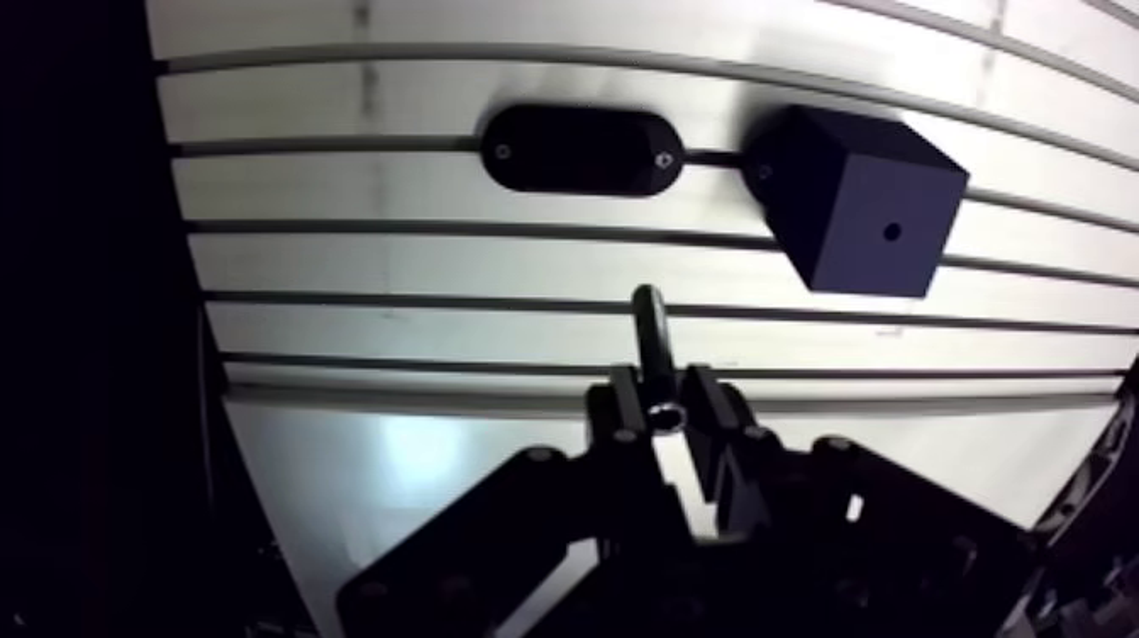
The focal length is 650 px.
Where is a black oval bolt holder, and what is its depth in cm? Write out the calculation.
Pixel: (578, 150)
Edge pixels: (478, 144), (686, 155)
Size in the image = sqrt((686 - 478)^2 + (155 - 144)^2) = 208 px
Physical size: about 10.6 cm
Distance from the camera = focal length * physical size / size in the image = 650 * 10.6 / 208 = 33.1 cm
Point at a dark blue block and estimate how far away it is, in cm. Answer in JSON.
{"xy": [863, 194], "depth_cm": 26.9}
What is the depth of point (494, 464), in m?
0.45
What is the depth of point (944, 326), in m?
0.41
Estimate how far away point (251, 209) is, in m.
0.34
